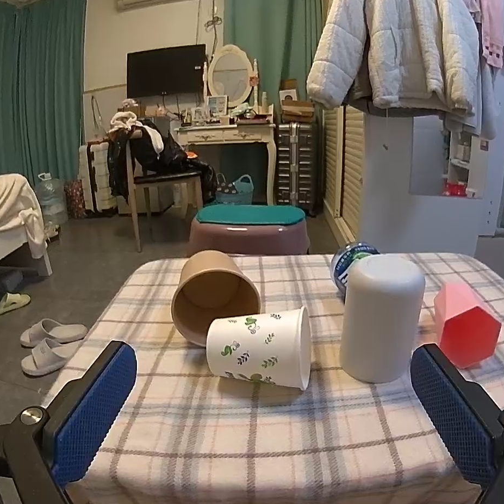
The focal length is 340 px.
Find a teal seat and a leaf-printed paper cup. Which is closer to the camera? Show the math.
Teal seat: at (241, 215), depth: about 94.7 cm
Leaf-printed paper cup: at (265, 347), depth: about 25.5 cm
Depths: 25.5 < 94.7
Answer: leaf-printed paper cup
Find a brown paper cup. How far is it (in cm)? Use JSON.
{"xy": [213, 288], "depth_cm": 37.3}
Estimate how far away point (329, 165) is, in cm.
235.7
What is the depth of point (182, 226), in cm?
239.1
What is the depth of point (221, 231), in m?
0.871
